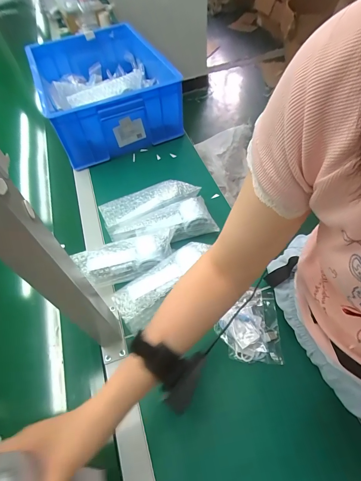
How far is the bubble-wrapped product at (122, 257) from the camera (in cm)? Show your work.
Endpoints: (72, 261), (174, 229)
True span: about 20.0 cm
Span in the image = sqrt((174 - 72)^2 + (261 - 229)^2) = 107 px
Focal length: about 280 px
Depth = focal length * true span / span in the image = 280 * 20.0 / 107 = 52.3 cm
